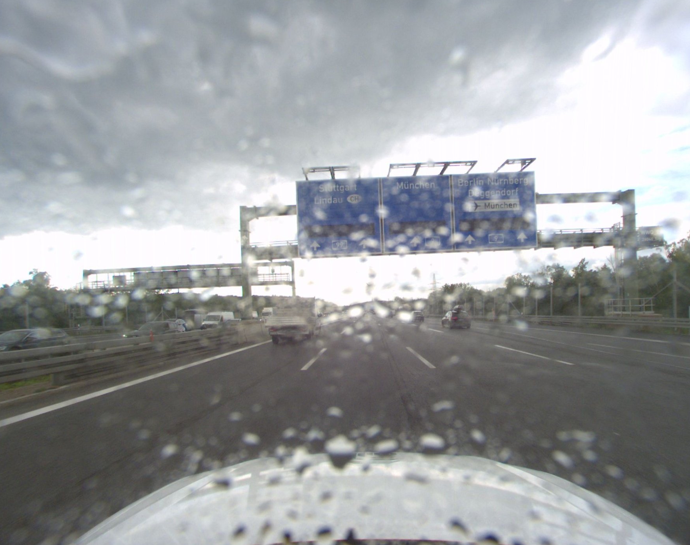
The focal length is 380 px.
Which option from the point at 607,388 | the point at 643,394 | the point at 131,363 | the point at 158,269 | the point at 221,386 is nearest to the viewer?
the point at 643,394

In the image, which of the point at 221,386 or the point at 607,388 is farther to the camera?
the point at 221,386

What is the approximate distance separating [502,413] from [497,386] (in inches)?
79.7

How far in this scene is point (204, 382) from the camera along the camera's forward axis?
8.77 metres

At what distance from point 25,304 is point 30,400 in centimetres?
9255

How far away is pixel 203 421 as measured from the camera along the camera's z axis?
5.33 metres

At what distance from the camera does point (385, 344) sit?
689 inches

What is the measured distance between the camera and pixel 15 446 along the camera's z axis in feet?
15.4

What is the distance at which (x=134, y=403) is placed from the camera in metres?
6.80

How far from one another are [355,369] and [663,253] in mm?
82354

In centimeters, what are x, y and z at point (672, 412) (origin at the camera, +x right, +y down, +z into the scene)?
(468, 197, 508)

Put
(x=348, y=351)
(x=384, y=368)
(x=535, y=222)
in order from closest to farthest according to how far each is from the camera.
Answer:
(x=384, y=368)
(x=348, y=351)
(x=535, y=222)

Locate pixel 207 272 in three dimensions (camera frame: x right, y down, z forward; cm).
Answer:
(-1773, 17, 5032)

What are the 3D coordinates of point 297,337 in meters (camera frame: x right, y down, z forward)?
(-2.04, 2.85, 16.57)

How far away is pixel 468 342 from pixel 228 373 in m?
12.0

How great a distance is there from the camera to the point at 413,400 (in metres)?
6.26

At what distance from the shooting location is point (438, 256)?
27.5m

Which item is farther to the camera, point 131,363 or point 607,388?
point 131,363

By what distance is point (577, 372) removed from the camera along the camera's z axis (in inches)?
336

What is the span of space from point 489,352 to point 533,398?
7.68 m

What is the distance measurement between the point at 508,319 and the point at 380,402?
46.7 metres

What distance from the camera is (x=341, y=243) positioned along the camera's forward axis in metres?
27.5

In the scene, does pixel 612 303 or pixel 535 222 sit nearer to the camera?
pixel 535 222
